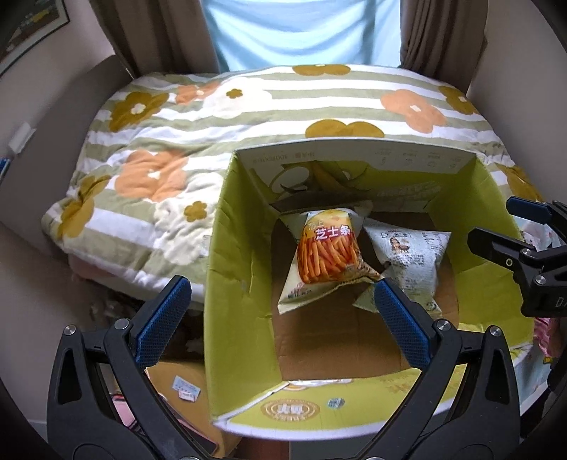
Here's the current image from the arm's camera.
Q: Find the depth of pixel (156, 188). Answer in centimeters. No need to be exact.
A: 58
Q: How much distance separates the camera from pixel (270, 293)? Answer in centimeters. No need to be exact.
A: 25
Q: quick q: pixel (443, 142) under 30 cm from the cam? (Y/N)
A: N
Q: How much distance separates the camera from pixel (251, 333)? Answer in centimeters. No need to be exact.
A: 19
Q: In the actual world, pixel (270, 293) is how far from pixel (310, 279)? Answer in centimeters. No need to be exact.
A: 8
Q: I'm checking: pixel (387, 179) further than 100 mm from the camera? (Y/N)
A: Y
